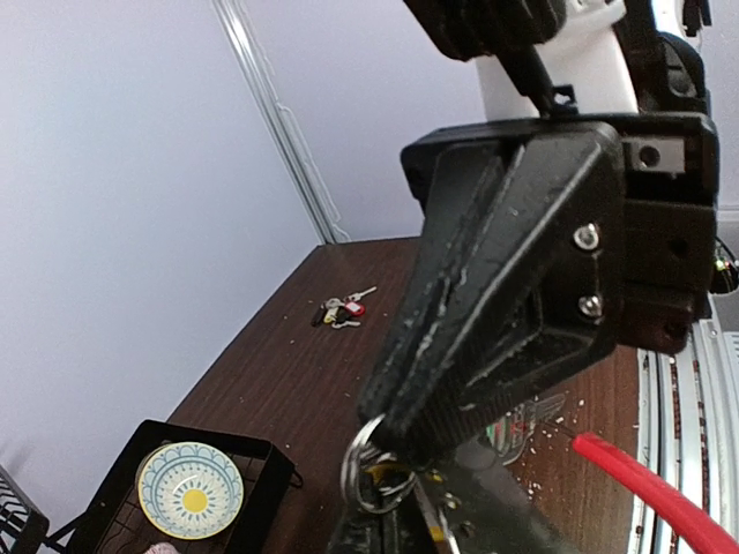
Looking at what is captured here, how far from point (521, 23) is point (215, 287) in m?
0.74

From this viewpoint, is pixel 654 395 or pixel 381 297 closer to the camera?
pixel 654 395

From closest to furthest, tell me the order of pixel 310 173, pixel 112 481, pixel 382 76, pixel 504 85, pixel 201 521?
pixel 504 85 < pixel 201 521 < pixel 112 481 < pixel 382 76 < pixel 310 173

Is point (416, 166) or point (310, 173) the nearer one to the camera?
point (416, 166)

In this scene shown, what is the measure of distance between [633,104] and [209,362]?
75.9 cm

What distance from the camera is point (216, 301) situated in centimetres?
72.0

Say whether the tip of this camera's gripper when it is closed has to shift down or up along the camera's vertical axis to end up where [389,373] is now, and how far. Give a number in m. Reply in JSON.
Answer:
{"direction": "up", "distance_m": 0.036}

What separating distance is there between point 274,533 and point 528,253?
1.435 ft

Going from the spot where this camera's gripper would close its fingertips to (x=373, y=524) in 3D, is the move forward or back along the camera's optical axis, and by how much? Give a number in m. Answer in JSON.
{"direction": "back", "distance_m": 0.026}

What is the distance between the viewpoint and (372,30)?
24.58 inches

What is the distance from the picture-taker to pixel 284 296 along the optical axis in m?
0.82

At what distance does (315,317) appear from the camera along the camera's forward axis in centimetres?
69.6

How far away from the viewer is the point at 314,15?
0.64 m

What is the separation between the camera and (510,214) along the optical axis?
0.07m

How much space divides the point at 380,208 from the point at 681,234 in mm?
840

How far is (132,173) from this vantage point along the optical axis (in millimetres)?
563

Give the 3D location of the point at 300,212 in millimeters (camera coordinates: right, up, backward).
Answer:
(-197, 186, -933)

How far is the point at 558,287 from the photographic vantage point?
0.09m

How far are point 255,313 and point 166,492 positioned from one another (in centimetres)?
47.1

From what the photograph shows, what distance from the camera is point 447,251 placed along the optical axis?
0.264 ft

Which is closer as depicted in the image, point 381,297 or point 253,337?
point 381,297

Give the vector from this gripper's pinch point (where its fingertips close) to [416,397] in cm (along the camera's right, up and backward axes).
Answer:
(0.5, 3.3, 2.7)

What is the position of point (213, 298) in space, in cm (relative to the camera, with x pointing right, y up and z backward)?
(-32.8, -1.9, -71.2)

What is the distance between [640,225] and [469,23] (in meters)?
0.07

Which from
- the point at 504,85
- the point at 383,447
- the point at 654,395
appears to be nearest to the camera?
the point at 383,447

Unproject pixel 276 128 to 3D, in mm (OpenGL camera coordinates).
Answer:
(-244, 375, -838)

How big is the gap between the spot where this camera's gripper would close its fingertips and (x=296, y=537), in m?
0.36
